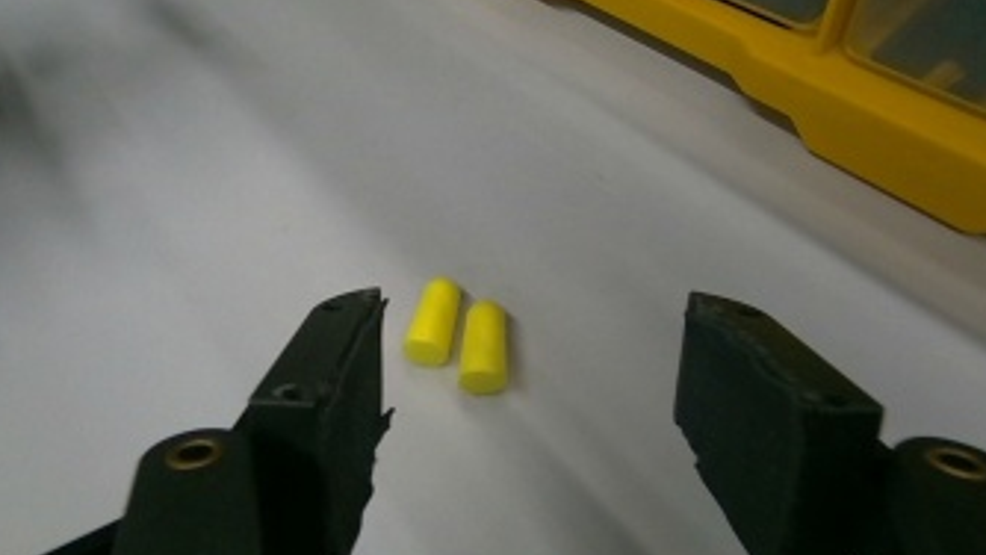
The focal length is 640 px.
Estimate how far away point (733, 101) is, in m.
0.211
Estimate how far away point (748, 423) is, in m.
0.082
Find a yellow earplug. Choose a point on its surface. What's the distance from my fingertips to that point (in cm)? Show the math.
Where the fingertips would meet: at (519, 326), depth ≈ 11.2 cm
Yellow earplug: at (429, 340), depth ≈ 16.8 cm
Forward = object depth - fingertip depth = 16.8 - 11.2 = 5.6 cm
Right of the fingertips ≈ -1.9 cm
Down from the fingertips ≈ 0.7 cm
Distance = √(forward² + right² + down²) = √(5.6² + (-1.9)² + 0.7²) = 6.0 cm
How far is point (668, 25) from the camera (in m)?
0.213
